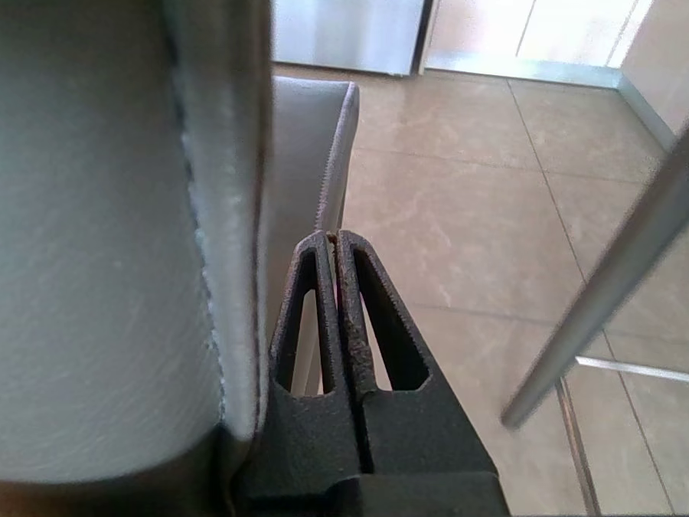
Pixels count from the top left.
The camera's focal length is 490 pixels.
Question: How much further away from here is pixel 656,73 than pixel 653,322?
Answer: About 81.3 cm.

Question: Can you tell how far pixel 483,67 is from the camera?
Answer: About 198.6 cm.

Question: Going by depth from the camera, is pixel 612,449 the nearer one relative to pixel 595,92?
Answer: Yes.

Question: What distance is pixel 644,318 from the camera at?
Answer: About 111.8 cm.

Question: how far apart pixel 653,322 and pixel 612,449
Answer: About 36.5 cm.

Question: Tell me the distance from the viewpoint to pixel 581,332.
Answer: About 70.2 cm.

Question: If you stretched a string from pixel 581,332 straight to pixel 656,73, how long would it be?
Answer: About 167.0 cm.

